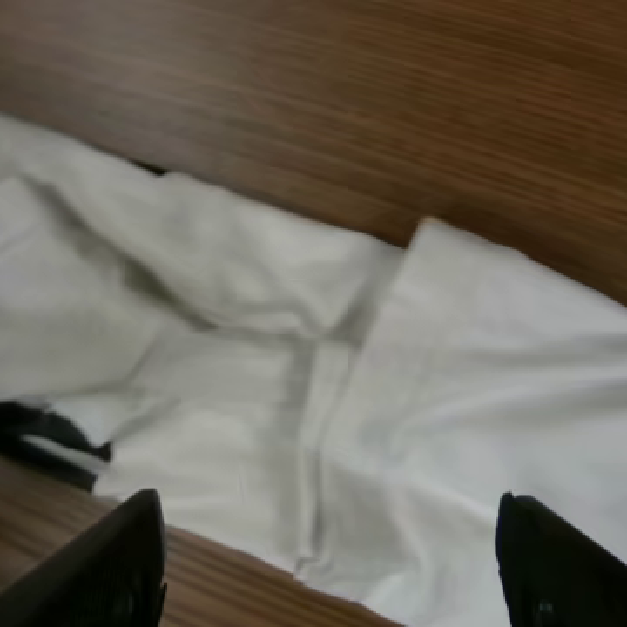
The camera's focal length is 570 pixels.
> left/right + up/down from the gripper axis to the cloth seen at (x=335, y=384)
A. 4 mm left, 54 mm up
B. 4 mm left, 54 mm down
B.
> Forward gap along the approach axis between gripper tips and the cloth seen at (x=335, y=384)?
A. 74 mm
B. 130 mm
B.
